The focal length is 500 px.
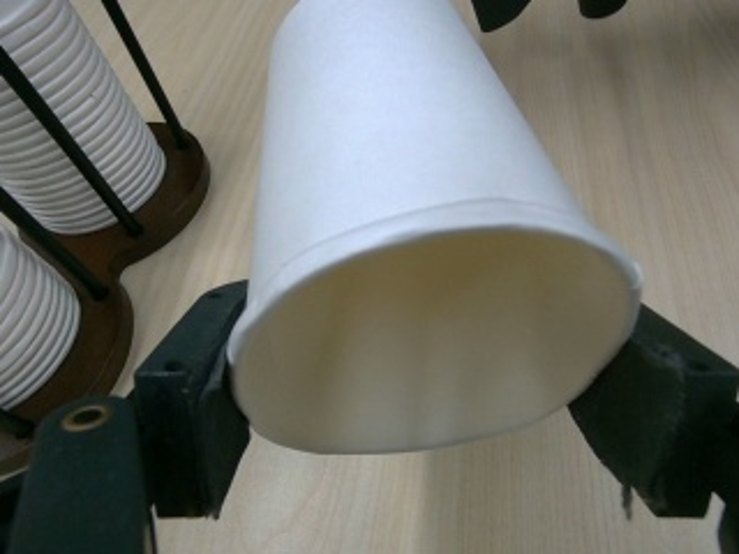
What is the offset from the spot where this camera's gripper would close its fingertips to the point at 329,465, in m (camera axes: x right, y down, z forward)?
(-0.024, 0.061, 0.069)

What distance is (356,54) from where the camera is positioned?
78 millimetres

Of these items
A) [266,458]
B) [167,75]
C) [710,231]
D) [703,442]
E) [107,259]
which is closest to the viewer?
[703,442]

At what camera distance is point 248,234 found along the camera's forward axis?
0.833 feet

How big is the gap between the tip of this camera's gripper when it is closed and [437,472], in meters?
0.088

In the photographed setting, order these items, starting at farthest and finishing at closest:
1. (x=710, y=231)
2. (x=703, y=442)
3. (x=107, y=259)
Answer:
(x=107, y=259)
(x=710, y=231)
(x=703, y=442)

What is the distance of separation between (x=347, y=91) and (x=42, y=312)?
18.6 cm

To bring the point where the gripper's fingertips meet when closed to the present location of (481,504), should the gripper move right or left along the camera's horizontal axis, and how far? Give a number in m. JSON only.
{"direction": "right", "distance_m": 0.028}

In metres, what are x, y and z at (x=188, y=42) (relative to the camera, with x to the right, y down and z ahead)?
(-0.137, -0.177, 0.376)

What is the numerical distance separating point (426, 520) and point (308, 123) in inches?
5.65

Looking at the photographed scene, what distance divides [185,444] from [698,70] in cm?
32.7

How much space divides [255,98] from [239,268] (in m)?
0.137

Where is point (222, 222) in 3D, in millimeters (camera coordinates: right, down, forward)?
(-76, -28, 261)

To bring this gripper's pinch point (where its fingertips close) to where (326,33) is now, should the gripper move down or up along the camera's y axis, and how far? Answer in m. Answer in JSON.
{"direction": "up", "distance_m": 0.049}

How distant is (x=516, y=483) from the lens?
0.557 ft

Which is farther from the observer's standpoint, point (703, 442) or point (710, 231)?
point (710, 231)

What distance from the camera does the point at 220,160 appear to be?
0.291 metres

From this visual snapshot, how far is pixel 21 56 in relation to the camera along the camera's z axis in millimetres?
190

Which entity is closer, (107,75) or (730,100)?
(107,75)

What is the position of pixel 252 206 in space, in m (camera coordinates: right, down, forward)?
(-0.062, -0.037, 0.265)

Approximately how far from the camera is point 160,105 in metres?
0.262

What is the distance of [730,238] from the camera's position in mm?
213

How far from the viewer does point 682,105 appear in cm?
26.4

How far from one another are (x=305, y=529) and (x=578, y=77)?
274 millimetres

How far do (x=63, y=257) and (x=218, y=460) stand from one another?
0.173m

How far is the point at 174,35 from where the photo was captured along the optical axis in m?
0.385
